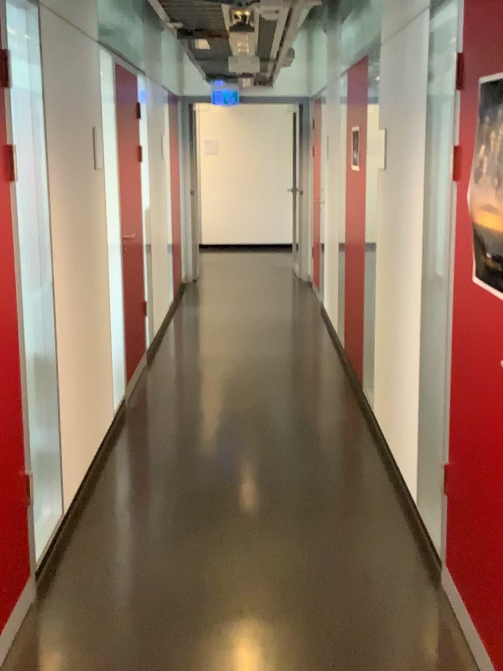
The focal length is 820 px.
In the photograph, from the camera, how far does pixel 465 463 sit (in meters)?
2.67

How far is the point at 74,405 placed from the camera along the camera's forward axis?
12.3ft

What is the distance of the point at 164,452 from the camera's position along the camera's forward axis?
4.45m

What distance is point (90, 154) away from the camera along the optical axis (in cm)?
395

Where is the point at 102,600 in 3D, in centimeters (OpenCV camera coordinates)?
(-53, 94, 304)

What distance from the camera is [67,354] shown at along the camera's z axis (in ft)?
11.7

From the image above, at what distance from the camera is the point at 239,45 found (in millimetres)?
4840

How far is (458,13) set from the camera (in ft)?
9.69

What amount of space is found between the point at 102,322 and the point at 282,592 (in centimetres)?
185

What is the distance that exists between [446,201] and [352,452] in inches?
68.1

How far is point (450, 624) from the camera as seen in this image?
111 inches

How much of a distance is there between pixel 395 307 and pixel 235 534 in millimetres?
1275

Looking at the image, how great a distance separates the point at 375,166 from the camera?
4448mm

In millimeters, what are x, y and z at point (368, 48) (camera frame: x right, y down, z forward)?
(681, -1677, 4696)

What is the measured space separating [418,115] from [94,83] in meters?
1.66

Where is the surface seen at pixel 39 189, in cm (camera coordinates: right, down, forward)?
(-77, -53, 302)
